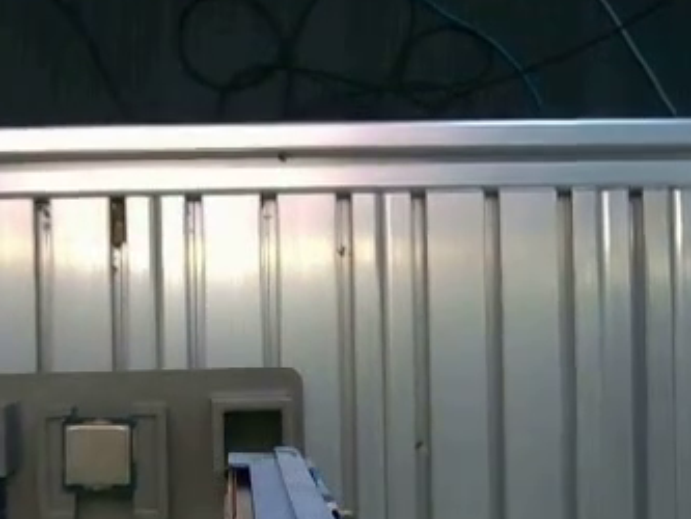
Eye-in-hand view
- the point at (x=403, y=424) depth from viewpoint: 440 millimetres.
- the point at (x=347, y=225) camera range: 452 millimetres.
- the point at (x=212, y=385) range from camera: 418 millimetres.
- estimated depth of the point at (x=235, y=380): 420 millimetres.
